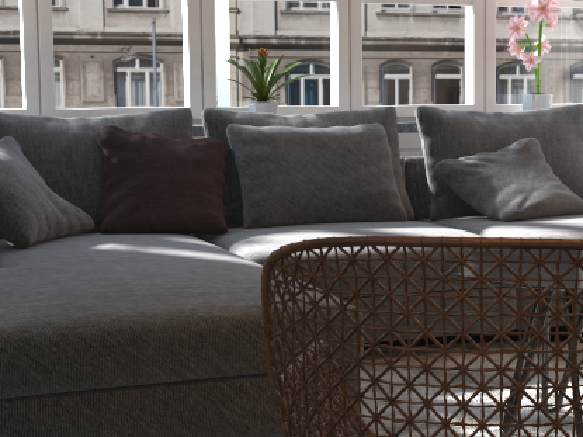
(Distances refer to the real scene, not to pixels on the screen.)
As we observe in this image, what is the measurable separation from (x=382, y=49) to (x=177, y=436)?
173ft

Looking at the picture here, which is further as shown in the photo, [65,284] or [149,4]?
[149,4]

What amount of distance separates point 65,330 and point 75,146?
73.6 inches

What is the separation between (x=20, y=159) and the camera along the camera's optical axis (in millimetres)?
4439

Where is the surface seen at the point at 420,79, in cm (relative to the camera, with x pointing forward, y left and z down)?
(5452, -571, -613)

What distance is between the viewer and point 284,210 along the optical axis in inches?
185

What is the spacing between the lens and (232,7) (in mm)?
55813

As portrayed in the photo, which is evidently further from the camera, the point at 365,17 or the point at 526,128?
the point at 365,17

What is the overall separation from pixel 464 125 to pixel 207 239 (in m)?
1.25

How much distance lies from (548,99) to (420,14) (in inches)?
1951

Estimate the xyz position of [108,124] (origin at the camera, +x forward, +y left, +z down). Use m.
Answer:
(4.77, 0.69, -0.36)

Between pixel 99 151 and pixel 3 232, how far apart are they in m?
0.64

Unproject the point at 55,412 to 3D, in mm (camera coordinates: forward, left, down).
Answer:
(2881, 534, 442)

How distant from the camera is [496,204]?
191 inches

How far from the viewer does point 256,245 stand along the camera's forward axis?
4.26 meters

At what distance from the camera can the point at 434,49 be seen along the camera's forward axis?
54354 millimetres

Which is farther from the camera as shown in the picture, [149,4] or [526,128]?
[149,4]

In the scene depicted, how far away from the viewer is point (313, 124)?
5020 mm

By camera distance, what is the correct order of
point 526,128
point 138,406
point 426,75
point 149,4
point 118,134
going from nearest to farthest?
point 138,406 < point 118,134 < point 526,128 < point 426,75 < point 149,4

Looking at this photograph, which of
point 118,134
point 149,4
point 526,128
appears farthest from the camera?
point 149,4

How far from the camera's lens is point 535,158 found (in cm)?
512

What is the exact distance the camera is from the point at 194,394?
2.98 meters

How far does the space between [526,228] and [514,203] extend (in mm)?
247
